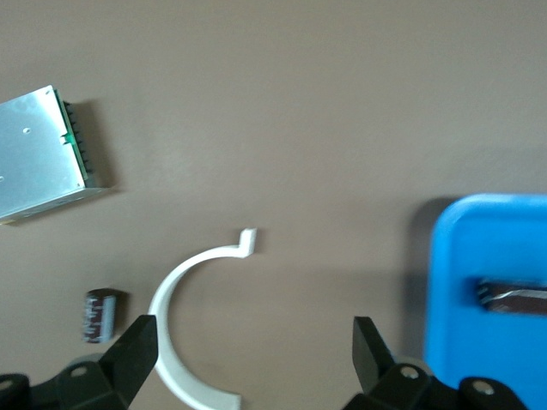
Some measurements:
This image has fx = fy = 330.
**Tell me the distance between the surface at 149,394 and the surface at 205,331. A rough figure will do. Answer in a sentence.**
Going straight from the surface at 149,394 to the surface at 205,331 covers 10 cm.

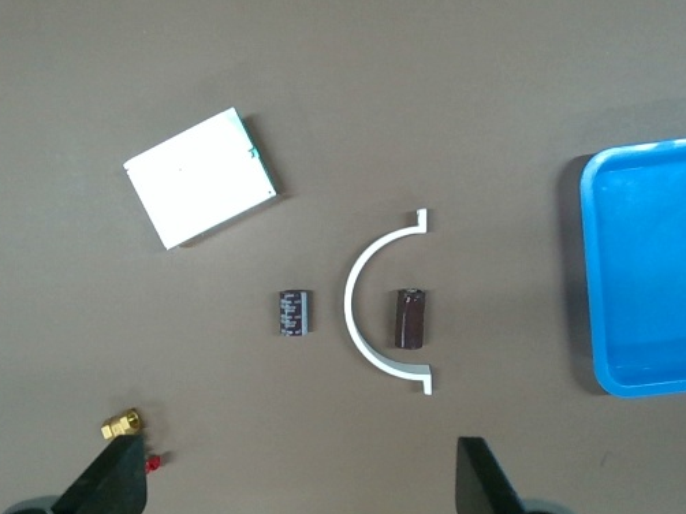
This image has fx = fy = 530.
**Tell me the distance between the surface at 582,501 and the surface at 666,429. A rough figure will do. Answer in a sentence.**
Going straight from the surface at 582,501 to the surface at 666,429 covers 12 cm.

